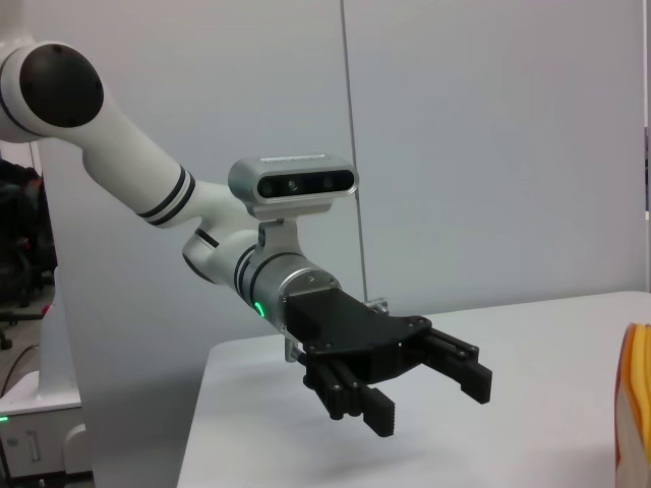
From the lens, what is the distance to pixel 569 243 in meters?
0.866

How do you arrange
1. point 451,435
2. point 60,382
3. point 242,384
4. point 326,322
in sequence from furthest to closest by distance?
point 60,382 → point 242,384 → point 451,435 → point 326,322

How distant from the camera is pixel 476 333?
76.6 centimetres

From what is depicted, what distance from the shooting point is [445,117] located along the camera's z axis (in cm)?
81.3

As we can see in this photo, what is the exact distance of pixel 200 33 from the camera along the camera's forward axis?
0.756 metres

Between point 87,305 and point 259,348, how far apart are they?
23.1cm

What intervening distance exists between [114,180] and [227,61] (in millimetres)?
297

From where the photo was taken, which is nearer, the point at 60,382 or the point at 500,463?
the point at 500,463

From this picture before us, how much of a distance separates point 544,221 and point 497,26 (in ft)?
0.875

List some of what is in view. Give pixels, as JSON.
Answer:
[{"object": "bag", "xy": [633, 408]}]

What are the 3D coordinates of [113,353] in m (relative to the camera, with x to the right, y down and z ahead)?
(-0.290, 0.143, 0.821)

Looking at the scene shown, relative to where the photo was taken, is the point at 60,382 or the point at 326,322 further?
the point at 60,382

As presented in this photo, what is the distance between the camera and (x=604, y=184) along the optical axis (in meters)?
0.857

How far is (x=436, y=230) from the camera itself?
84.0 centimetres

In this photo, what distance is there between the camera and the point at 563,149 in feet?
2.762

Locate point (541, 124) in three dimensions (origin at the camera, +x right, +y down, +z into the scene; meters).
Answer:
(0.280, -0.162, 0.831)

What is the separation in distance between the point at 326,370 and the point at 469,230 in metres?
0.507

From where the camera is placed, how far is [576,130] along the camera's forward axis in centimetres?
83.8
